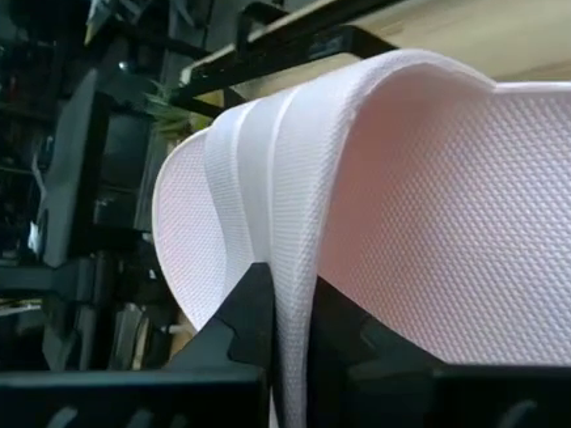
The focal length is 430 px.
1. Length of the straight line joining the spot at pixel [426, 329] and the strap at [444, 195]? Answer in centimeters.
4.2 cm
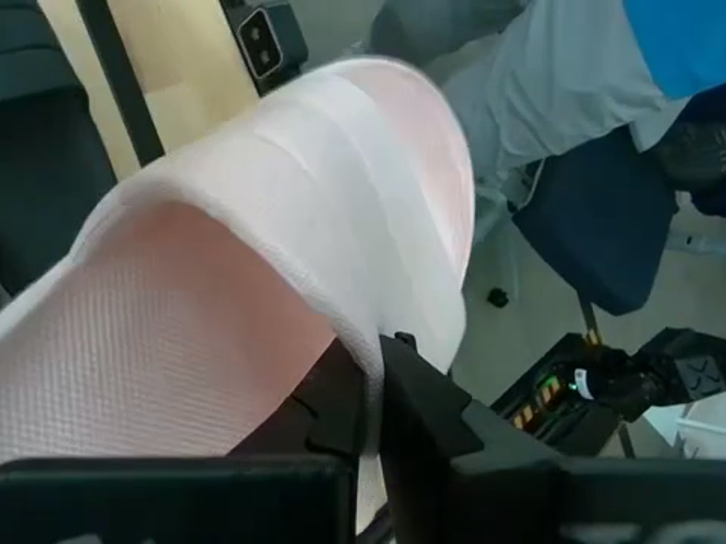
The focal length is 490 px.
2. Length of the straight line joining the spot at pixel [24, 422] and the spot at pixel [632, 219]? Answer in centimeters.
142.2 cm
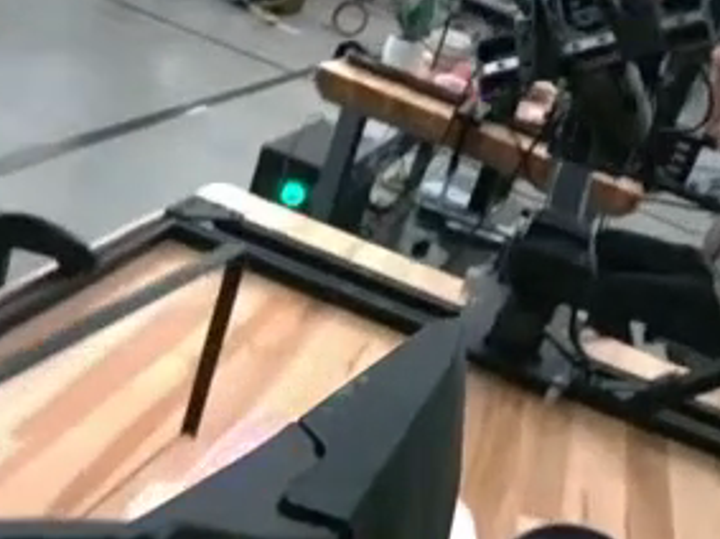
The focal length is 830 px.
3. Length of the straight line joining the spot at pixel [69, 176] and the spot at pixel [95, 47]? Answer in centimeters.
168.8 cm
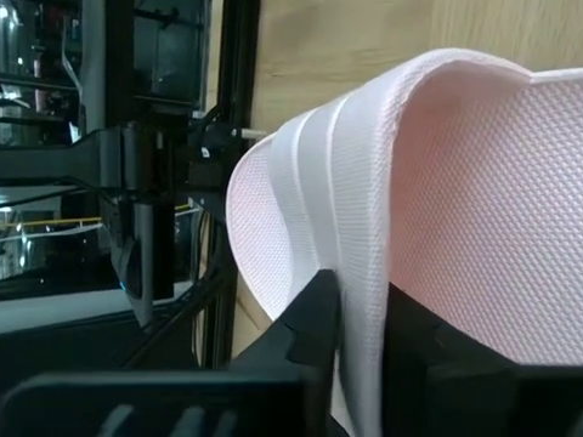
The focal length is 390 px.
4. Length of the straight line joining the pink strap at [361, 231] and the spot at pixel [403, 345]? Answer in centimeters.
2.6 cm
